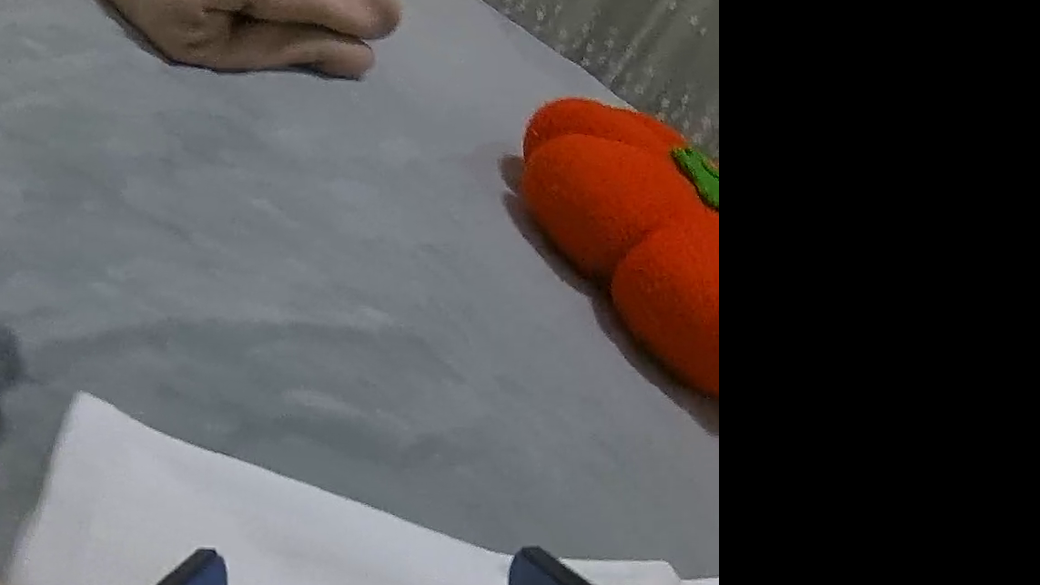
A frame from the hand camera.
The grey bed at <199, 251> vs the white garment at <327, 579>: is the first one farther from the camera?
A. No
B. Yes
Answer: B. Yes
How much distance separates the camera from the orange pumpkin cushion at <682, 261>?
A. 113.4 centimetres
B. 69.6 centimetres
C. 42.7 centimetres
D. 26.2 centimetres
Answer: C. 42.7 centimetres
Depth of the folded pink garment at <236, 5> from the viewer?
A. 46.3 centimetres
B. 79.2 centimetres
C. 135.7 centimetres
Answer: A. 46.3 centimetres
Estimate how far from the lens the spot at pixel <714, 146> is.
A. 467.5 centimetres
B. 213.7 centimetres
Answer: B. 213.7 centimetres
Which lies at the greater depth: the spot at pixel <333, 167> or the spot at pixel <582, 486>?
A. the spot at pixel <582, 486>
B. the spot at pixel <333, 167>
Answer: B. the spot at pixel <333, 167>
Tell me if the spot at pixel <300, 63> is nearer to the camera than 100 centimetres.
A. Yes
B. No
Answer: A. Yes
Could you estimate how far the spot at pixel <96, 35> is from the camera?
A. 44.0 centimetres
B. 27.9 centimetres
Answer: A. 44.0 centimetres
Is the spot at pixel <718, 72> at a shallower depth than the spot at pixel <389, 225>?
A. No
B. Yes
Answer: A. No
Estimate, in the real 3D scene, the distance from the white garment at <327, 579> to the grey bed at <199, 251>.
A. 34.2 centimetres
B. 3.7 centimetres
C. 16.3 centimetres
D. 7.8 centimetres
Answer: C. 16.3 centimetres
